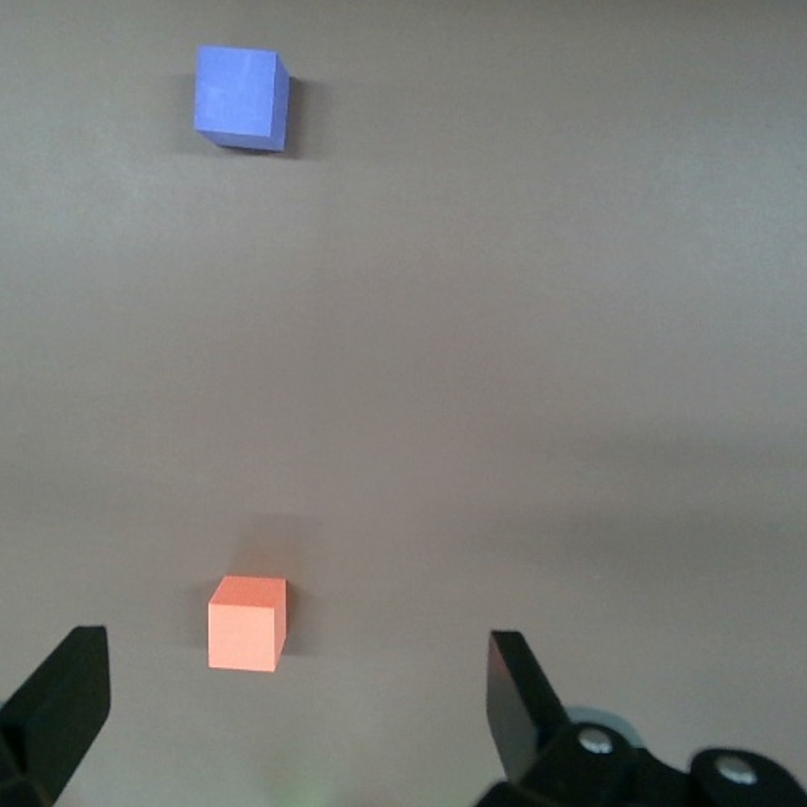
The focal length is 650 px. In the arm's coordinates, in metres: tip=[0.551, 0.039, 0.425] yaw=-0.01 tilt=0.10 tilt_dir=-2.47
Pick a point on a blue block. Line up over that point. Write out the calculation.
Blue block: pixel (244, 84)
Going straight down, the gripper lands at: (367, 387)
Error right in the image ≈ -0.088 m
Error up in the image ≈ 0.237 m
Image right, in the arm's axes = (cos(yaw), sin(yaw)) = (cos(-0.01), sin(-0.01)) = (1.000, -0.010)
Image up, in the arm's axes = (-sin(yaw), cos(yaw)) = (0.010, 1.000)
Move = error right · image right + error up · image up = -0.088 · (1.000, -0.010) + 0.237 · (0.010, 1.000) = (-0.086, 0.238) m
Goal = tip + move = (0.551, 0.039) + (-0.086, 0.238) = (0.465, 0.277) m
Distance to move = √((-0.086)² + 0.238²) = 0.253 m
Lined up before moving (within 0.02 m)? 0.253 ≥ 0.02, so no
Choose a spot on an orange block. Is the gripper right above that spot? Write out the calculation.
Orange block: pixel (247, 606)
Going straight down, the gripper lands at: (367, 387)
Error right in the image ≈ -0.105 m
Error up in the image ≈ -0.190 m
Image right, in the arm's axes = (cos(yaw), sin(yaw)) = (cos(-0.01), sin(-0.01)) = (1.000, -0.010)
Image up, in the arm's axes = (-sin(yaw), cos(yaw)) = (0.010, 1.000)
Move = error right · image right + error up · image up = -0.105 · (1.000, -0.010) + (-0.190) · (0.010, 1.000) = (-0.107, -0.189) m
Goal = tip + move = (0.551, 0.039) + (-0.107, -0.189) = (0.444, -0.150) m
Distance to move = √((-0.107)² + (-0.189)²) = 0.217 m
Lined up (within 0.02 m)? 0.217 ≥ 0.02, so no
